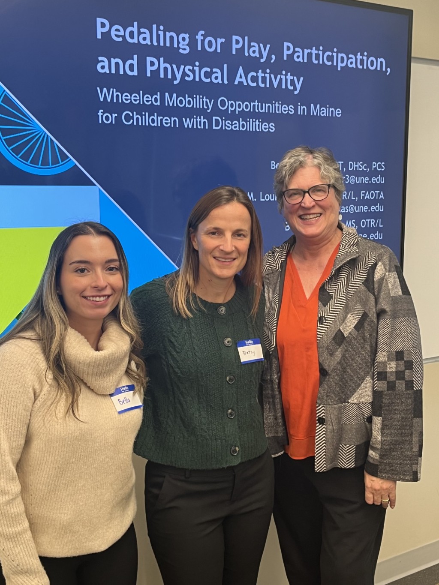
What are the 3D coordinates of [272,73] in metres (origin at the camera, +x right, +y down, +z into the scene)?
(0.22, -0.91, 2.24)

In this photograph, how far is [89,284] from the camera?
1.41 metres

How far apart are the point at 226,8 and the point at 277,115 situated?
46 cm

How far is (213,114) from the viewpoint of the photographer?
2143 millimetres

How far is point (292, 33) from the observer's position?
88.7 inches

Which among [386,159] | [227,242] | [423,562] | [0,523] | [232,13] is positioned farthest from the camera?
[423,562]

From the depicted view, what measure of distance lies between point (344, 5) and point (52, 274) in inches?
71.0

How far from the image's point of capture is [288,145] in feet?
7.61

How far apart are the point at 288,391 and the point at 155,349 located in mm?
483

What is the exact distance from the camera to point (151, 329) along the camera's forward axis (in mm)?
1634

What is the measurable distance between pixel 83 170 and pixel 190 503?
117 centimetres

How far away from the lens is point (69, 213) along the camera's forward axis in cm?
191

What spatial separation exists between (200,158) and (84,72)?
0.53 metres

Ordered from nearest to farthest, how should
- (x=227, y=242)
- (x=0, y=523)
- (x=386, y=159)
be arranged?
1. (x=0, y=523)
2. (x=227, y=242)
3. (x=386, y=159)

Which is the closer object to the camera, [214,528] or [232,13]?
[214,528]

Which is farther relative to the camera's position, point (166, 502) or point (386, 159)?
point (386, 159)

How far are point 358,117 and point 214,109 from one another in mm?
730

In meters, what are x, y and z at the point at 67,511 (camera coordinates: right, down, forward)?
(-0.39, 0.56, 1.38)

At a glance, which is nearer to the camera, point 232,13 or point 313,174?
point 313,174

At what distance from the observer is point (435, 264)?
2.88m

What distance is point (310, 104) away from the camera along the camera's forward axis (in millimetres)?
2352

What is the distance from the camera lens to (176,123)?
2.07 m

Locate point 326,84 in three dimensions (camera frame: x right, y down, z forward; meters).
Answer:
(0.47, -0.91, 2.37)
